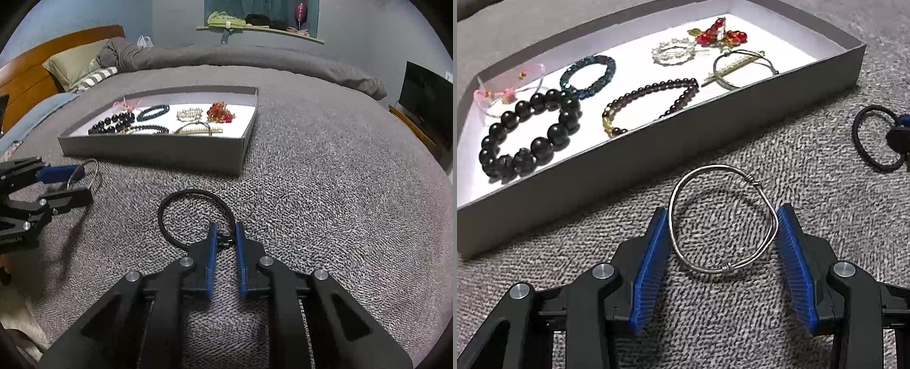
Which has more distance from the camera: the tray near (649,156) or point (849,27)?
point (849,27)

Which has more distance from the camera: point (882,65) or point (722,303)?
point (882,65)

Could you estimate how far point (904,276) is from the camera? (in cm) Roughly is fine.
approximately 12 centimeters

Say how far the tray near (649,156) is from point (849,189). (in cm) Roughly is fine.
approximately 11 centimeters

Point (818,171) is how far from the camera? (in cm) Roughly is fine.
approximately 14 centimeters

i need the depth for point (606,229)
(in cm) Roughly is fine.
approximately 14 centimeters

